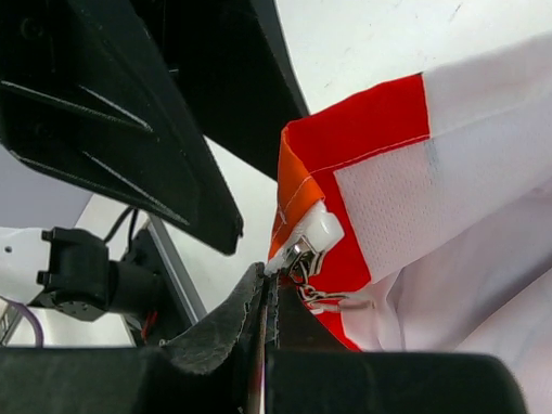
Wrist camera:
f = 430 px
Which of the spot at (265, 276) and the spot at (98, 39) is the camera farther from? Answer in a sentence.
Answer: The spot at (265, 276) is further.
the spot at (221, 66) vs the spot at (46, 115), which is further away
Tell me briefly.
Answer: The spot at (221, 66).
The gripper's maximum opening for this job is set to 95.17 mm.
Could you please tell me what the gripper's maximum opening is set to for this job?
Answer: 95.17 mm
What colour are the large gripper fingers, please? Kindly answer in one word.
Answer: Black
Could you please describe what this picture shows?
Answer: A black gripper is at the edge of a piece of white, red and orange fabric with a small metal and white fastener on it, above a pale surface, with part of a robot arm in the background.
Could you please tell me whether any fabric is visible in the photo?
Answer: Yes, there is fabric.
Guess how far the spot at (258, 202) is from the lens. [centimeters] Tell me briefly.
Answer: 45.3 cm from the camera.
